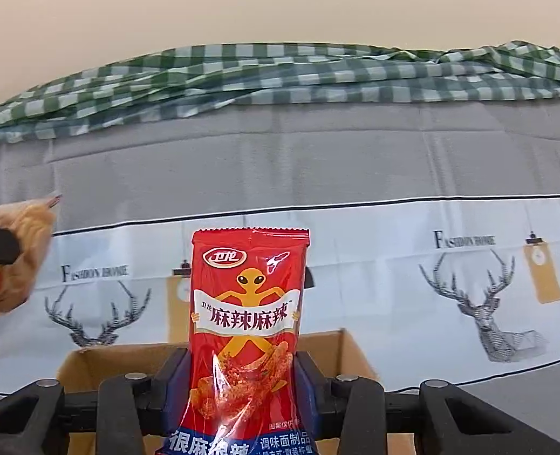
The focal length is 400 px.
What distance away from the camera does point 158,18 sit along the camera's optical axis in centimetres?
73.9

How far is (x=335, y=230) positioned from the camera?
2.059 ft

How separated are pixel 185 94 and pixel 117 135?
129 mm

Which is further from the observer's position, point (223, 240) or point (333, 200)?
point (333, 200)

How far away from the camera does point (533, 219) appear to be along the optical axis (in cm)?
65.0

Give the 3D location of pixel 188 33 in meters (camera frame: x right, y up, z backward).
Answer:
(-0.181, 0.408, -0.753)

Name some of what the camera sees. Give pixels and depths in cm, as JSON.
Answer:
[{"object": "cardboard box", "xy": [349, 351], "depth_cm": 37.2}, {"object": "slippery red snack packet", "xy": [246, 334], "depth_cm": 14.4}]

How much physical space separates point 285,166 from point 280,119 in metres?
0.081

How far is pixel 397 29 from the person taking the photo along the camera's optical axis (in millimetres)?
792

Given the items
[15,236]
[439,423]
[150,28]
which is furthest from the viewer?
[150,28]

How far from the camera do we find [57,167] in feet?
1.987

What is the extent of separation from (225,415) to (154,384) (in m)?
0.037

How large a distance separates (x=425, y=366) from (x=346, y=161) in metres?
0.341

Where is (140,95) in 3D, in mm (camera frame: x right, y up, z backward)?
(-219, 217, -597)

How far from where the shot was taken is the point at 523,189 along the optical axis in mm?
664

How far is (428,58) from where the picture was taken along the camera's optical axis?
2.298 ft

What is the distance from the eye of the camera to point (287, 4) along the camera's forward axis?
763 mm

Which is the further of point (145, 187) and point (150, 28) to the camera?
point (150, 28)
